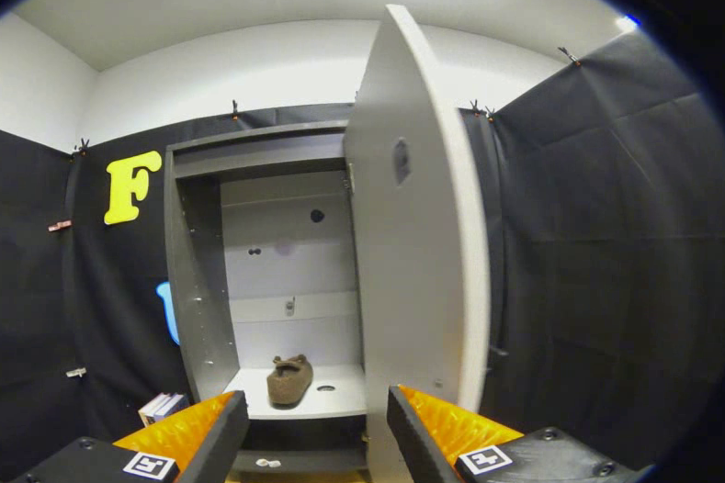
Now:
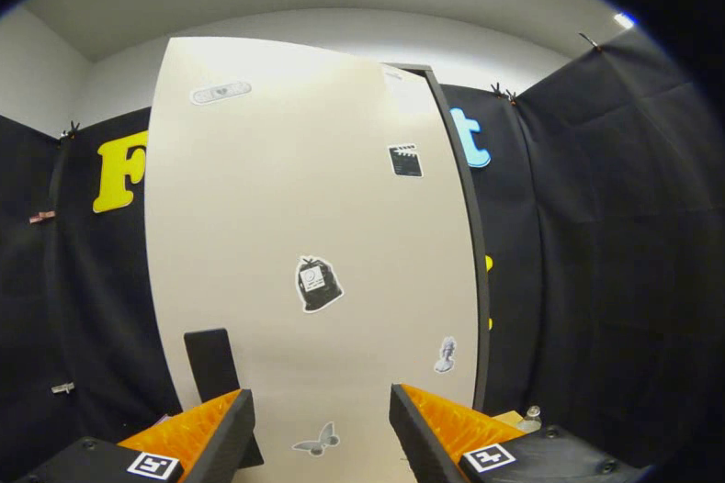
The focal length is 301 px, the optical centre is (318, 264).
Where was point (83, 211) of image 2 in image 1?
[95, 222]
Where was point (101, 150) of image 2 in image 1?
[110, 168]
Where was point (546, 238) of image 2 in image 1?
[509, 253]
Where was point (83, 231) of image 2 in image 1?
[96, 240]
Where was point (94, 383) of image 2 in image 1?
[103, 369]
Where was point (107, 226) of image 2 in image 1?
[117, 236]
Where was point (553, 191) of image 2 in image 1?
[519, 209]
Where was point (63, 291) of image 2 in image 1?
[80, 290]
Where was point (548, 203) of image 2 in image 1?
[513, 220]
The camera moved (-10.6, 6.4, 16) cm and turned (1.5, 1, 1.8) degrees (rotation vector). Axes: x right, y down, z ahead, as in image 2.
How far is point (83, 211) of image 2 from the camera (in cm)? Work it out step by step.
Match in image 1: (95, 222)
Lens distortion: too large to triangulate
Estimated depth ≈ 72.2 cm
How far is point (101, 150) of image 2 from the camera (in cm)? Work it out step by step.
Match in image 1: (110, 168)
Lens distortion: too large to triangulate
Estimated depth ≈ 73.0 cm
